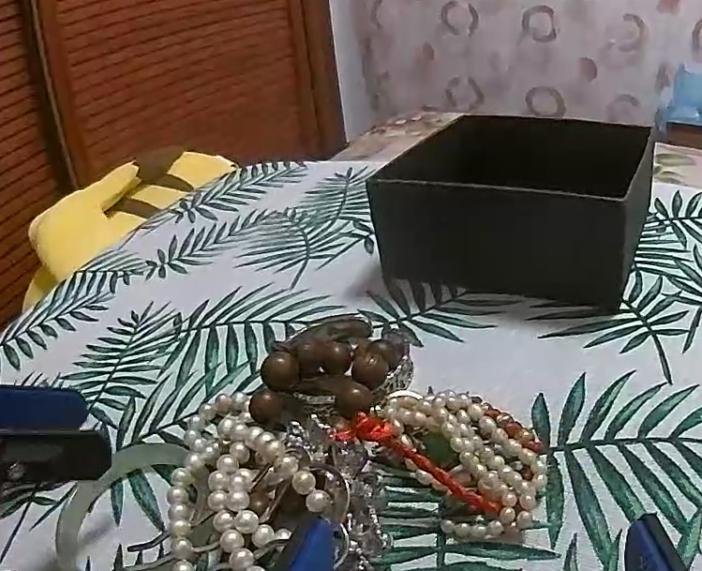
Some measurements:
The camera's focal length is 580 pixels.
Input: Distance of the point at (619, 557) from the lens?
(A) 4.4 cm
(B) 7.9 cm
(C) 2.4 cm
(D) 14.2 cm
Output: (D)
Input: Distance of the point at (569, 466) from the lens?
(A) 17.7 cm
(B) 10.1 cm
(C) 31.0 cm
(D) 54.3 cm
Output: (A)
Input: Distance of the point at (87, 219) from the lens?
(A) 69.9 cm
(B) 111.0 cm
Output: (A)
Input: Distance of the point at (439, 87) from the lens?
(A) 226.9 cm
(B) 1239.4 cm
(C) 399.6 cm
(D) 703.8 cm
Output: (A)
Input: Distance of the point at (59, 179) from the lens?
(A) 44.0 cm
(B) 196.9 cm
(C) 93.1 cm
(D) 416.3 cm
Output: (C)
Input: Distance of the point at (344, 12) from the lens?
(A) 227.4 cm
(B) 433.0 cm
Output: (A)
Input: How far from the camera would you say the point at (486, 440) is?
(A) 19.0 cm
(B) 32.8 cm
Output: (A)
